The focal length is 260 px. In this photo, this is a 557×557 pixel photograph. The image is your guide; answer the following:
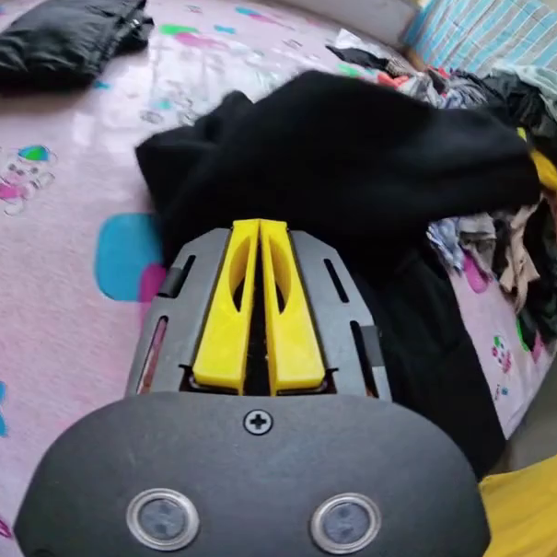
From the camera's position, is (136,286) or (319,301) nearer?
(319,301)

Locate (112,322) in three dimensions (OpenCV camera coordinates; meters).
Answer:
(-0.170, 0.053, 0.236)

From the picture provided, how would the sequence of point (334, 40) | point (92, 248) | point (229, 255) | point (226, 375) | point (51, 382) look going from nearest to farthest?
1. point (226, 375)
2. point (229, 255)
3. point (51, 382)
4. point (92, 248)
5. point (334, 40)

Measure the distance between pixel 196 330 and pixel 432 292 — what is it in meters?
0.398

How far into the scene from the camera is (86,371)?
0.210m

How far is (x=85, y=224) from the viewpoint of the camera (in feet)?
0.816

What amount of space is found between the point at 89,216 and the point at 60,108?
10.03 inches

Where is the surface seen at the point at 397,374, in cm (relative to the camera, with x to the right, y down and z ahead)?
(15.2, 12.7, 30.9)

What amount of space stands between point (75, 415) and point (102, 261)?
0.171 m

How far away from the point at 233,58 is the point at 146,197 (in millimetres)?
497

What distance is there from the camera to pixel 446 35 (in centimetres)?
88.3

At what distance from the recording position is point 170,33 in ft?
1.477

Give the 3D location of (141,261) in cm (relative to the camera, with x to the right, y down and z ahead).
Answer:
(-15.5, -1.5, 26.6)

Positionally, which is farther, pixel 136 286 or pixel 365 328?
pixel 136 286

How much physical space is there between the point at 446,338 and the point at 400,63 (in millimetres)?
1196

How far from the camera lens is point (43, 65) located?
21.1 centimetres

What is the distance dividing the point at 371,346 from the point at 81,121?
476 millimetres

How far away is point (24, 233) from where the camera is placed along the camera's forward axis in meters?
0.211

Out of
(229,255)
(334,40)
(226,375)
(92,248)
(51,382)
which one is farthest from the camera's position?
(334,40)

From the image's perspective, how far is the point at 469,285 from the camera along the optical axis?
497 millimetres

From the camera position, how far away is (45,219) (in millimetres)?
228

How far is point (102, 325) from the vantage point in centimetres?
23.0

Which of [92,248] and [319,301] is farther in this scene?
[92,248]
